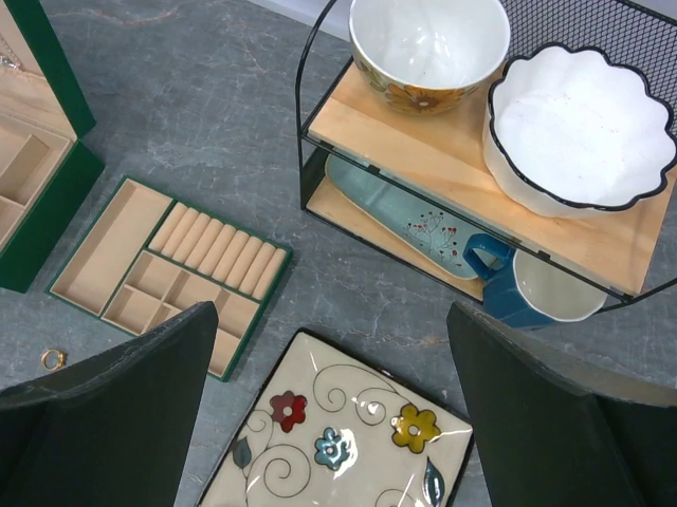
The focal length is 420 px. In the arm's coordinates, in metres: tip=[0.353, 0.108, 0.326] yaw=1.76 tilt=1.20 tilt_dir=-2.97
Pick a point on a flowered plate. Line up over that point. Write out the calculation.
Flowered plate: at (334, 435)
Where the gripper would land: (321, 369)
Offset right in the picture ~ 0.014 m
Offset up in the picture ~ -0.065 m
Picture right, in the arm's axes = (cos(yaw), sin(yaw)) = (cos(1.76), sin(1.76)) = (-0.188, 0.982)
Picture up, in the arm's axes = (-sin(yaw), cos(yaw)) = (-0.982, -0.188)
Move = offset right * picture right + offset up * picture up = 0.014 * (-0.188, 0.982) + (-0.065) * (-0.982, -0.188) = (0.061, 0.026) m
Target = tip + move = (0.353, 0.108) + (0.061, 0.026) = (0.414, 0.134) m
Length of the move = sqrt(0.061**2 + 0.026**2) = 0.066 m
Lined up already (within 0.02 m)? 0.066 >= 0.02, so no
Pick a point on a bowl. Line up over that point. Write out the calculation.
Bowl: at (424, 55)
Where the gripper would land: (321, 369)
Offset right in the picture ~ 0.083 m
Offset up in the picture ~ 0.241 m
Picture right, in the arm's axes = (cos(yaw), sin(yaw)) = (cos(1.76), sin(1.76)) = (-0.188, 0.982)
Picture up, in the arm's axes = (-sin(yaw), cos(yaw)) = (-0.982, -0.188)
Move = offset right * picture right + offset up * picture up = 0.083 * (-0.188, 0.982) + 0.241 * (-0.982, -0.188) = (-0.252, 0.036) m
Target = tip + move = (0.353, 0.108) + (-0.252, 0.036) = (0.101, 0.144) m
Length of the move = sqrt((-0.252)**2 + 0.036**2) = 0.255 m
Lined up already (within 0.02 m)? 0.255 >= 0.02, so no
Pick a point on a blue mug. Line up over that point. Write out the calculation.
Blue mug: at (527, 293)
Where the gripper would land: (321, 369)
Offset right in the picture ~ 0.171 m
Offset up in the picture ~ 0.054 m
Picture right, in the arm's axes = (cos(yaw), sin(yaw)) = (cos(1.76), sin(1.76)) = (-0.188, 0.982)
Picture up, in the arm's axes = (-sin(yaw), cos(yaw)) = (-0.982, -0.188)
Move = offset right * picture right + offset up * picture up = 0.171 * (-0.188, 0.982) + 0.054 * (-0.982, -0.188) = (-0.085, 0.158) m
Target = tip + move = (0.353, 0.108) + (-0.085, 0.158) = (0.268, 0.266) m
Length of the move = sqrt((-0.085)**2 + 0.158**2) = 0.179 m
Lined up already (within 0.02 m)? 0.179 >= 0.02, so no
